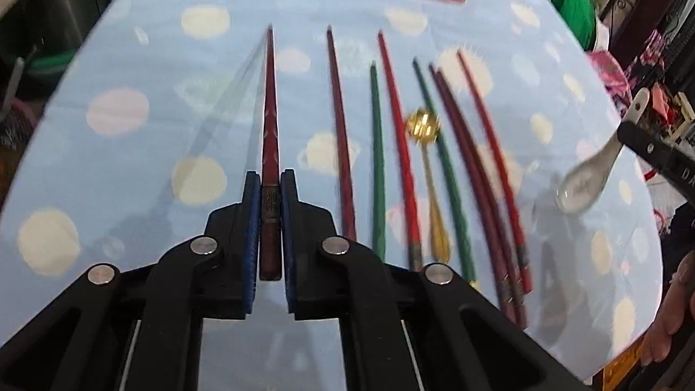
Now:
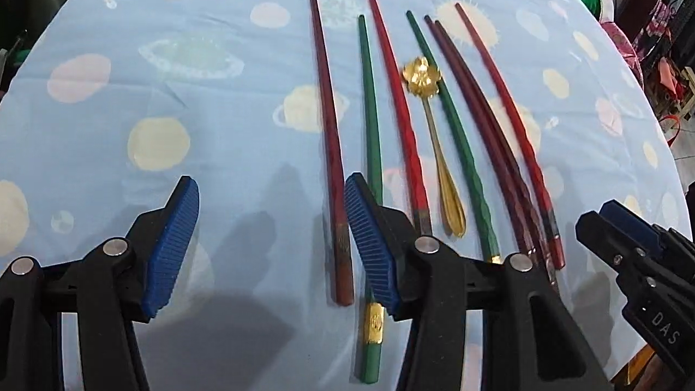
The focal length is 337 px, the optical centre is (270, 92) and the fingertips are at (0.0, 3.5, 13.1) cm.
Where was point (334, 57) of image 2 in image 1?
[348, 105]
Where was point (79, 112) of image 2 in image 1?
[121, 146]
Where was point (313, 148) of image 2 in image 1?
[331, 189]
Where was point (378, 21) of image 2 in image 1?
[388, 69]
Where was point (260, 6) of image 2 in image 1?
[284, 51]
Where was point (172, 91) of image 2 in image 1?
[207, 131]
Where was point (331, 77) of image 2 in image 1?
[346, 124]
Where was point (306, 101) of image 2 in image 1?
[325, 146]
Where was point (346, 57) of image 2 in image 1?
[359, 104]
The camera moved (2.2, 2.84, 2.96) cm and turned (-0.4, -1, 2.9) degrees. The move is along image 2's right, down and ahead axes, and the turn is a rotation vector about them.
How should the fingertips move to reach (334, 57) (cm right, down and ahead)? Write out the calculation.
In image 1: (348, 105)
Lens distortion: small
With the camera's turn undone = (348, 105) rotated by (0.4, 1, -2.9) degrees = (355, 99)
Parallax in y = 99 - 57 = 42 px
Pixels from centre = 99 - 92 = 7 px
Depth = (focal length * move down - pixels from centre * move ahead) / parallax = (337 * 2.84 - 7 * 2.96) / 42 = (957.08 - 20.72) / 42 = 936.36 / 42 = 22.3 cm
Right of the camera = (x - centre x) * depth / focal length = (334 - 270) * 22.3 / 337 = 4.2 cm
Down from the camera = (y - centre y) * depth / focal length = (57 - 92) * 22.3 / 337 = -2.3 cm
From the fingertips = (right, down, depth) - fingertips = (4.2, -2.3, 22.3) - (0.0, 3.5, 13.1) = (4.2, -5.8, 9.2) cm
Between the fingers? no
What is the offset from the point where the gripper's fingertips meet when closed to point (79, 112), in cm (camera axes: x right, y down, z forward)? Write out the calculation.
In image 1: (121, 146)
Lens distortion: too large to triangulate
Depth ~ 18.3 cm
Right of the camera ~ -11.7 cm
Down from the camera ~ 1.2 cm
From the fingertips = (right, down, depth) - fingertips = (-11.7, 1.2, 18.3) - (0.0, 3.5, 13.1) = (-11.7, -2.3, 5.2) cm
Between the fingers? no
